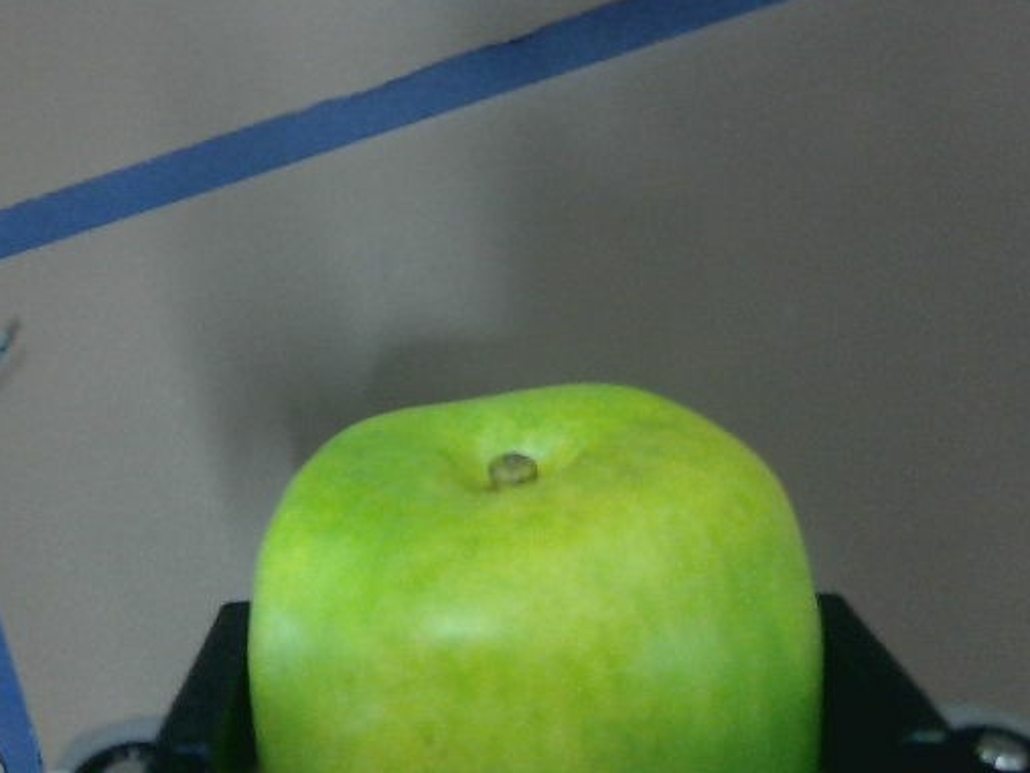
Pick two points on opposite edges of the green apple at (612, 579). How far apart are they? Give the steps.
Actual span ≈ 7.9 cm
Edge pixels: (256, 579), (810, 579)
Span in the image = 810 − 256 = 554 px
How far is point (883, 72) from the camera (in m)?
0.174
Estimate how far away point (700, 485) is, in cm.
13.5
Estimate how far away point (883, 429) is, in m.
0.176
